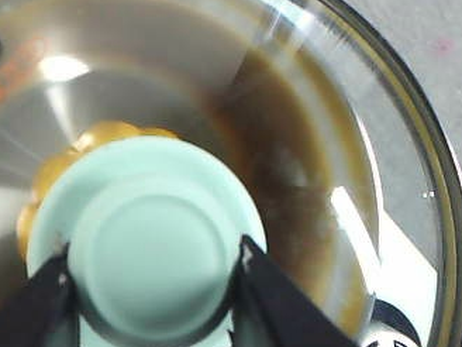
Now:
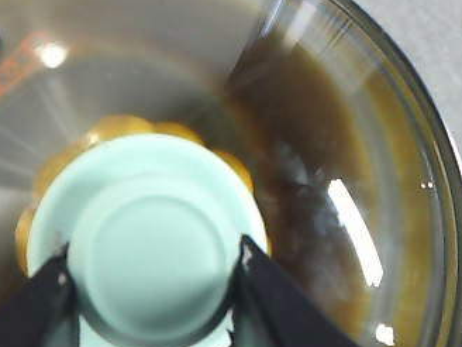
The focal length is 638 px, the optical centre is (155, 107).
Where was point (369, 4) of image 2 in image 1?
hidden
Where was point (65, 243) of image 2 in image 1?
moved
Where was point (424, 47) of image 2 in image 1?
hidden
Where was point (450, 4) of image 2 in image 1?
[412, 24]
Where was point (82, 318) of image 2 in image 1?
moved
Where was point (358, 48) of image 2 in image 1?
moved
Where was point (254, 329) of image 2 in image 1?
on the gripper
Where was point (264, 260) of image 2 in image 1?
on the gripper
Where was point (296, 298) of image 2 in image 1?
on the gripper
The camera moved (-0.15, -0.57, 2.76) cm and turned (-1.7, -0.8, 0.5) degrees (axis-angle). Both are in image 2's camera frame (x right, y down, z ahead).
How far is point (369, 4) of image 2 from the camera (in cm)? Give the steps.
In image 1: hidden, so can't triangulate
Depth ≈ 31.9 cm
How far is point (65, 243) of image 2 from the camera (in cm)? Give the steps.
In image 1: it moved, so can't triangulate
Depth ≈ 11.3 cm
